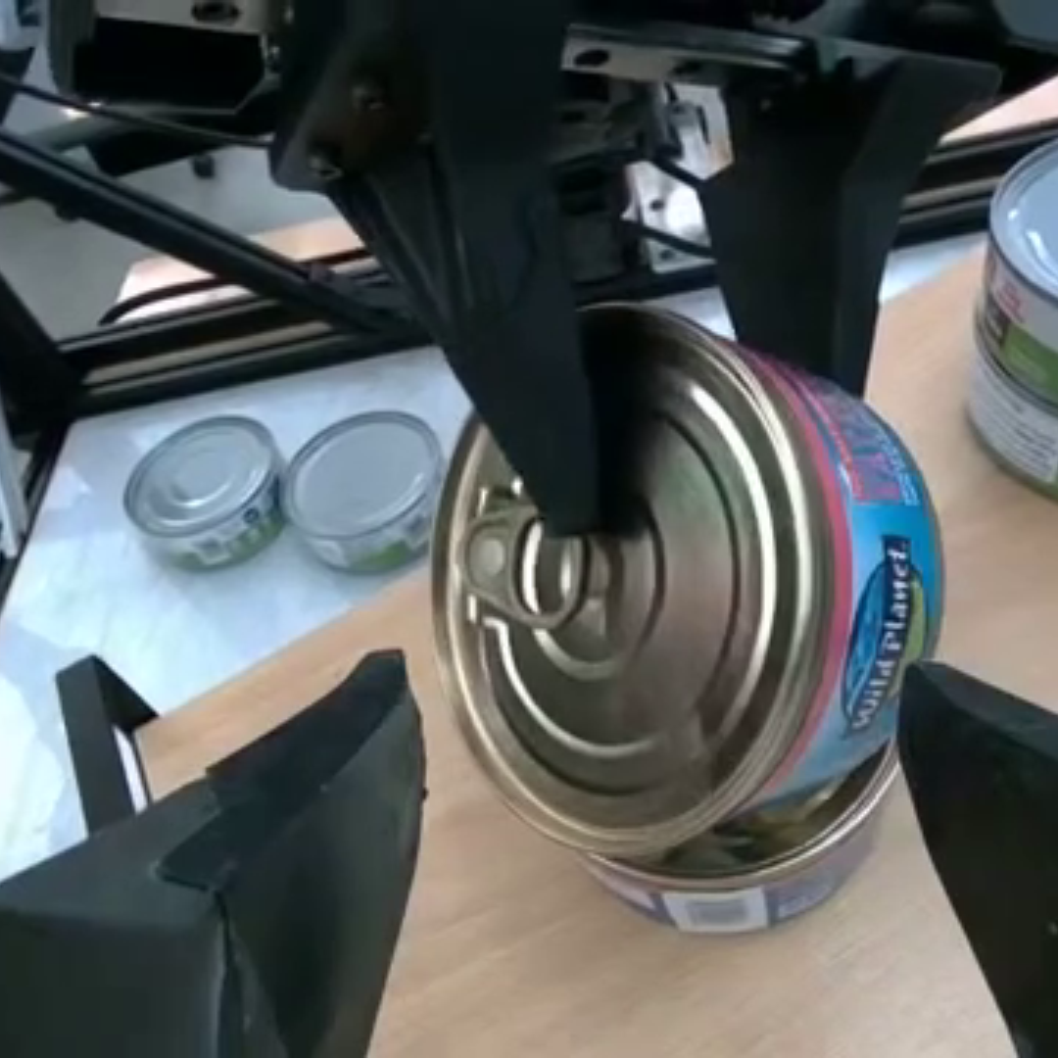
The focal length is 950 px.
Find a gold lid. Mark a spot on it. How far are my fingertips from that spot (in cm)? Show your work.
Where the fingertips would meet: at (679, 697), depth: about 10.9 cm
Gold lid: at (645, 648), depth: about 14.7 cm
Ahead = object depth - fingertip depth = 14.7 - 10.9 = 3.8 cm
Right of the fingertips: about -0.2 cm
Down from the fingertips: about -0.1 cm
Distance = sqrt(ahead^2 + right^2 + down^2) = sqrt(3.8^2 + (-0.2)^2 + (-0.1)^2) = 3.8 cm
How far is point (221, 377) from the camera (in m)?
0.61
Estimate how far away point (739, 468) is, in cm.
13.6
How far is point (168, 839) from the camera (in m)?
0.06
